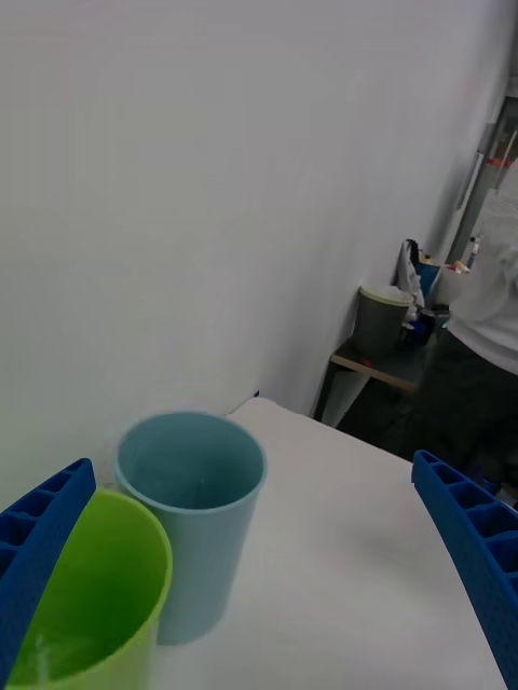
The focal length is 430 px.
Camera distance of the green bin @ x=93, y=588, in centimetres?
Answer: 42.9 centimetres or so.
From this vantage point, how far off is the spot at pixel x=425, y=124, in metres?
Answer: Maybe 1.591 metres.
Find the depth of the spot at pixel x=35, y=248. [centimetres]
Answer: Close to 39.4 centimetres.
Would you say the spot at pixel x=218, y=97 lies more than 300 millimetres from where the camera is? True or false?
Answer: True.
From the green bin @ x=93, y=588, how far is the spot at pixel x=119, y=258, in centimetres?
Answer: Estimated: 35.6 centimetres.
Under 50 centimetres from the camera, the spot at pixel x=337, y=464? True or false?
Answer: False.
